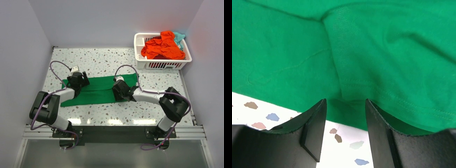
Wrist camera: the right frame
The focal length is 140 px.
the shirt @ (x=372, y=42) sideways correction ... 2.7 centimetres to the right
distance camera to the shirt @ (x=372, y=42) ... 13.7 centimetres
